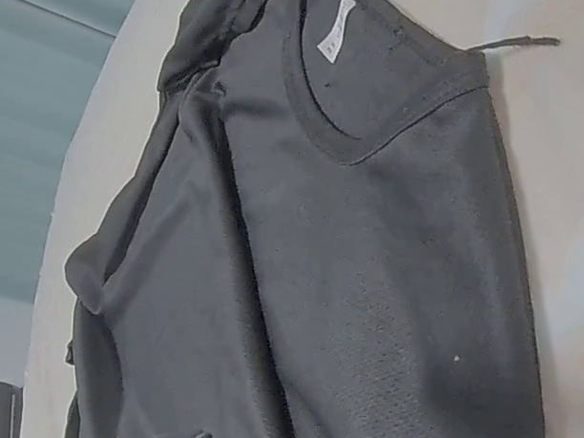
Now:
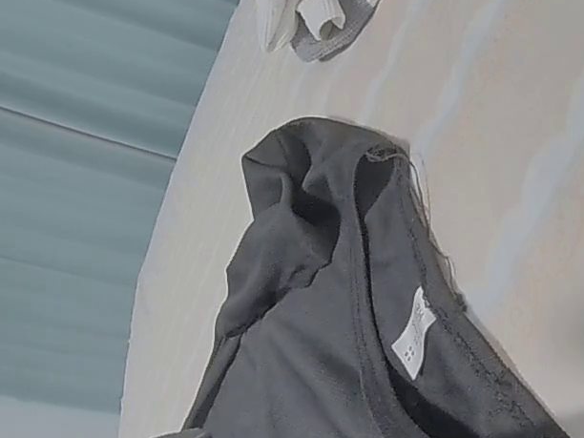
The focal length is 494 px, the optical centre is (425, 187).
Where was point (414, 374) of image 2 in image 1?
[334, 58]
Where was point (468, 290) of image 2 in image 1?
out of view
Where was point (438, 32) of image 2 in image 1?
out of view
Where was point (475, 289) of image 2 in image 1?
out of view
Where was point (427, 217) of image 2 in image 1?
out of view
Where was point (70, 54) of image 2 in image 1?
out of view
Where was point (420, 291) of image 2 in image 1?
out of view
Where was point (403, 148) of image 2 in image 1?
out of view
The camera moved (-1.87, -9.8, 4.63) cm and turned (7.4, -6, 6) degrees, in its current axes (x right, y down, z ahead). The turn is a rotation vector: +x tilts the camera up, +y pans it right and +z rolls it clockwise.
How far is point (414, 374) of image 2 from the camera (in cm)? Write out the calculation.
In image 1: (334, 58)
Lens distortion: too large to triangulate
Depth by eye: about 18.3 cm
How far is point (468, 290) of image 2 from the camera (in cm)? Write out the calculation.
In image 1: out of view, so can't triangulate
Depth by eye: about 17.4 cm
